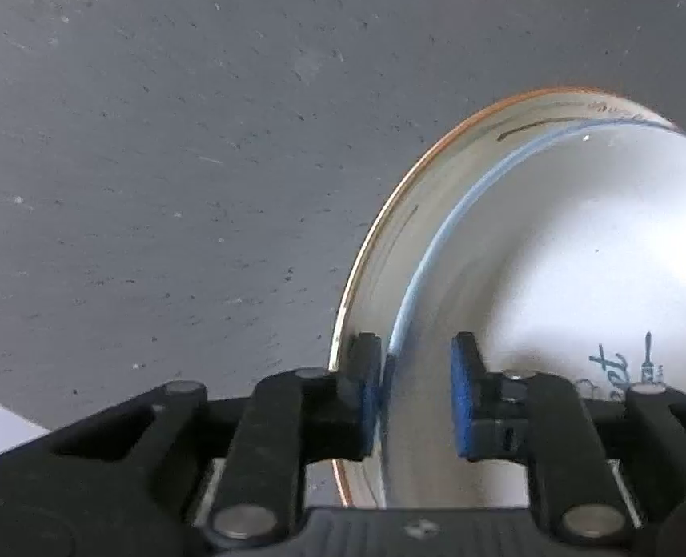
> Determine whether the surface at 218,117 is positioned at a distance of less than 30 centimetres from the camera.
Yes
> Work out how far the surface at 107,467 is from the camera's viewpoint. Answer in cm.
7.1 centimetres
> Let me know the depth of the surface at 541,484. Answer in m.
0.068 metres
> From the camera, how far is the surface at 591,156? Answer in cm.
17.9 centimetres
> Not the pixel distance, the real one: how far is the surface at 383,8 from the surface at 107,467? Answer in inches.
6.9 inches
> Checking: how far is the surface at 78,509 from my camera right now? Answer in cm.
6.3 centimetres
